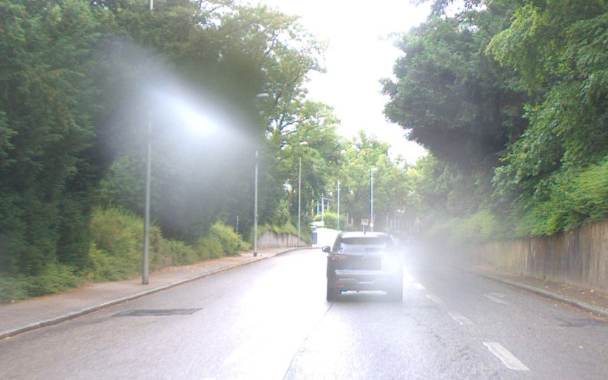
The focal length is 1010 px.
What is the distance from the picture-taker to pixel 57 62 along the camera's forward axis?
24.5 m

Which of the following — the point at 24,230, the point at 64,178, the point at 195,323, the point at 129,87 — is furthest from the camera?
the point at 129,87

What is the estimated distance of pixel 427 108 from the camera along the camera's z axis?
130 ft

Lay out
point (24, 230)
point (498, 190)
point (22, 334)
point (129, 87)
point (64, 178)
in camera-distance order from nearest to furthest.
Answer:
1. point (22, 334)
2. point (24, 230)
3. point (64, 178)
4. point (129, 87)
5. point (498, 190)

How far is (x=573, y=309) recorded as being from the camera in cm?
2228

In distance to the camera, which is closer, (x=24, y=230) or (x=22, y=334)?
(x=22, y=334)

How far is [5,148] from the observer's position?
20945 millimetres

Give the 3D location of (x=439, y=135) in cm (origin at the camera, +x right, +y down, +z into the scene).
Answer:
(565, -216, 4184)

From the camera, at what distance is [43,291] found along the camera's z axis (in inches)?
1035

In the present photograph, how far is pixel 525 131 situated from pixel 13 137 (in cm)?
2527

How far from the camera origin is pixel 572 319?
1945cm

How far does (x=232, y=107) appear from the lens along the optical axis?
45704mm

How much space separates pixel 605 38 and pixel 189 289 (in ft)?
50.4

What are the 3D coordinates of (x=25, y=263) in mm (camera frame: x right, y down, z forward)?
(-6741, 1713, 25105)

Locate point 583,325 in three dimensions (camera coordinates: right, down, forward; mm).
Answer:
(5013, 2315, 17749)

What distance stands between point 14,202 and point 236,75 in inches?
871

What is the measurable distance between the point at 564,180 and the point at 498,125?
7188 mm

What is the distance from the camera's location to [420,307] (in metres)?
22.4

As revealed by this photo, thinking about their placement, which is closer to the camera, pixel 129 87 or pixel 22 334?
pixel 22 334

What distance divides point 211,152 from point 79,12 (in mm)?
24818

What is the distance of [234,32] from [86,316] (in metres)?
20.4

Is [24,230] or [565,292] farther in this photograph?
[565,292]

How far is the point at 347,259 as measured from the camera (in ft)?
75.4
